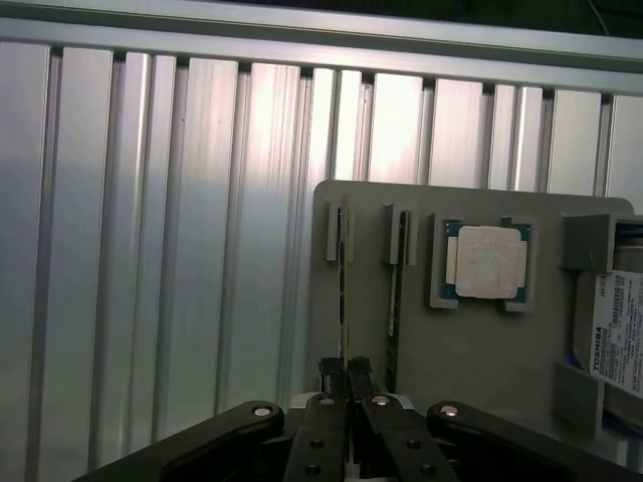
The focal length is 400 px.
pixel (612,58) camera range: 25.8 centimetres
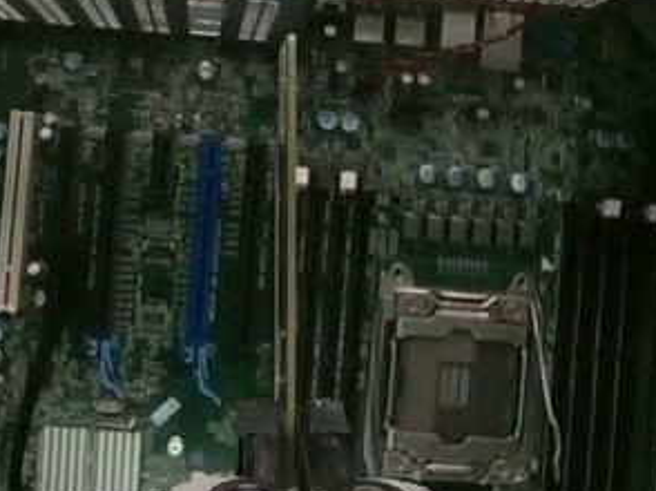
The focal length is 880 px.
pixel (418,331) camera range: 39.5 centimetres
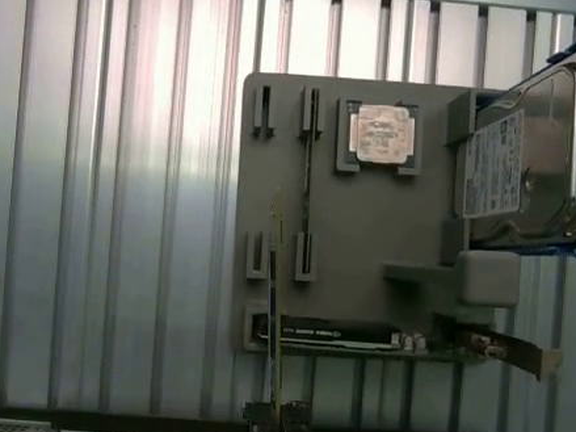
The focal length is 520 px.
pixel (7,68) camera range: 39.6 centimetres
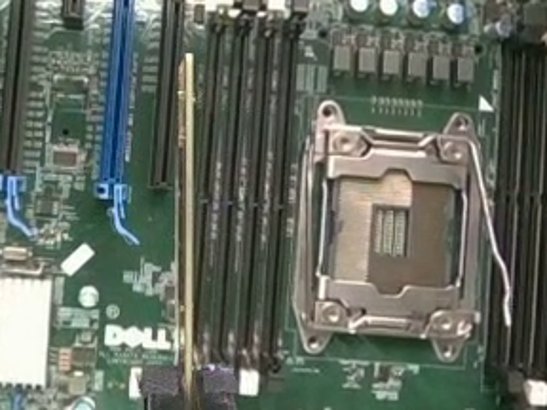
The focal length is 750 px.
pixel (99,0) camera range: 29.5 centimetres
